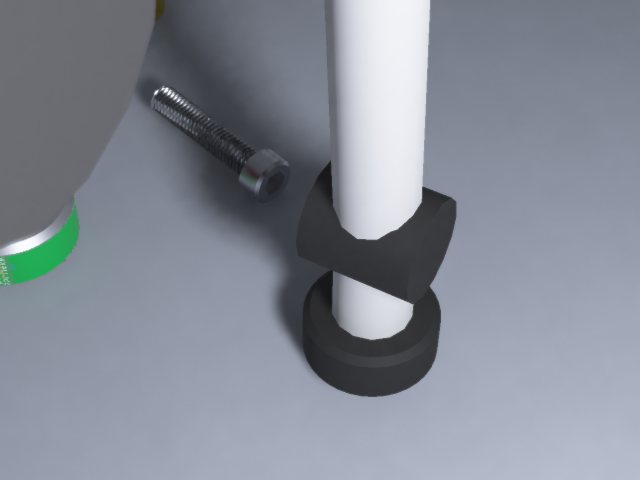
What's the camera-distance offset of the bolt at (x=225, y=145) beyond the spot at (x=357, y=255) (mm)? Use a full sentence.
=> From the viewpoint, the bolt at (x=225, y=145) is farther than the spot at (x=357, y=255) by approximately 176 mm.
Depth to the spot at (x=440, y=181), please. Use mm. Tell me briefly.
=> The spot at (x=440, y=181) sits 847 mm from the camera.
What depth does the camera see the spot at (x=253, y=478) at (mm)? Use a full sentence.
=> The range from the camera to the spot at (x=253, y=478) is 694 mm.
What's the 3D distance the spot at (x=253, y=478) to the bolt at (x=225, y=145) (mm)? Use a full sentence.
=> Taking depth into account, the spot at (x=253, y=478) and the bolt at (x=225, y=145) are 236 mm apart.
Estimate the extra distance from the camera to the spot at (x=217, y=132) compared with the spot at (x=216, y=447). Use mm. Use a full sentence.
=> The depth gap between the spot at (x=216, y=447) and the farther spot at (x=217, y=132) is 135 mm.
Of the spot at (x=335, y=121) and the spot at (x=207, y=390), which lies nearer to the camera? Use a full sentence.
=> Out of the spot at (x=335, y=121) and the spot at (x=207, y=390), closest to the camera is the spot at (x=335, y=121).
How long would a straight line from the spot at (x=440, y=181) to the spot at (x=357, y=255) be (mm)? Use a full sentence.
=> The distance separating the spot at (x=440, y=181) and the spot at (x=357, y=255) is roughly 203 mm.
